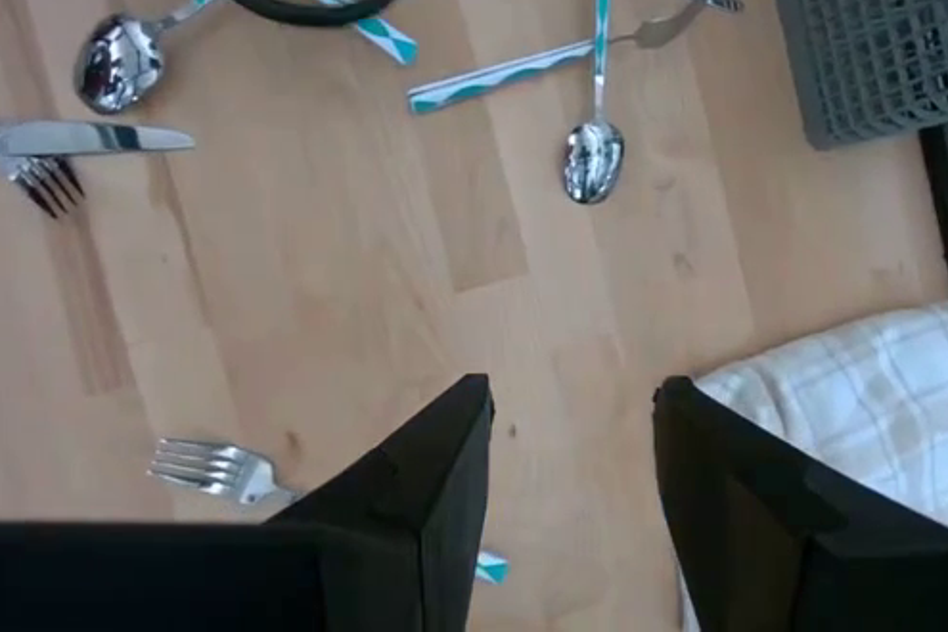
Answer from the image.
> Operator question: is the knife seen at column 33, row 136 on the right of the gripper?
(A) Yes
(B) No
B
> Operator question: is the blue-and-white handle seen at column 470, row 85 on the right of the gripper?
(A) Yes
(B) No
B
> Operator question: is the fork seen at column 41, row 173 on the right of the gripper?
(A) No
(B) Yes
A
> Operator question: is the spoon seen at column 594, row 140 on the right of the gripper?
(A) No
(B) Yes
B
